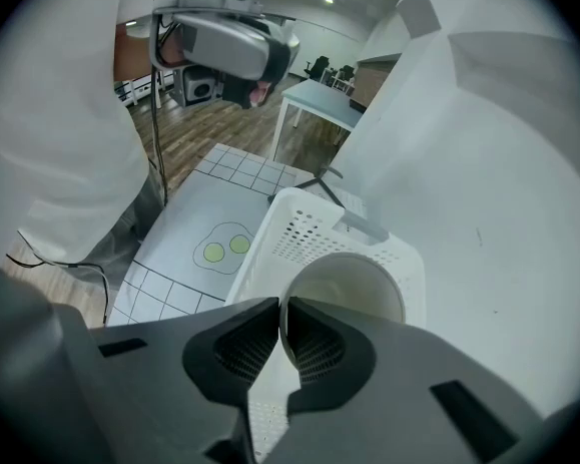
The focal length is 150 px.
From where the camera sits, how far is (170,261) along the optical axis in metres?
0.279

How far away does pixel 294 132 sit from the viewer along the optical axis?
1.950m

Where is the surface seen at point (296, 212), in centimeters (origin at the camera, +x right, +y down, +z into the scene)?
(0.8, -2.6, 20.4)

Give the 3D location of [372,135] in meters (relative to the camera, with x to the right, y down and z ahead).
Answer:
(0.407, -0.464, 0.603)

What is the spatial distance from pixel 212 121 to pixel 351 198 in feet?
7.221

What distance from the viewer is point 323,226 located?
214 mm

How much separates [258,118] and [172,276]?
2.450 meters

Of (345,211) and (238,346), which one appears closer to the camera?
(238,346)

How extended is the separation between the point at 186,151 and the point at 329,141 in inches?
78.74

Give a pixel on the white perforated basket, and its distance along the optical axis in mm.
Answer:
(303,230), 235 mm

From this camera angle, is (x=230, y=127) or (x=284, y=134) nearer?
(x=230, y=127)

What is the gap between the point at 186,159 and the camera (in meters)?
1.270

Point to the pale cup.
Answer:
[352,282]

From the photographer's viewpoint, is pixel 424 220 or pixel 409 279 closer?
pixel 409 279

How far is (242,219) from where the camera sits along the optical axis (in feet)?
1.206

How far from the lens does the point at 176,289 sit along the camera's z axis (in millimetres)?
262

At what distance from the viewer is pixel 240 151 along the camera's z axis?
45.9 cm

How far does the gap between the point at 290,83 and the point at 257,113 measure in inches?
98.17

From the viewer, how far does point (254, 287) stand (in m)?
0.312
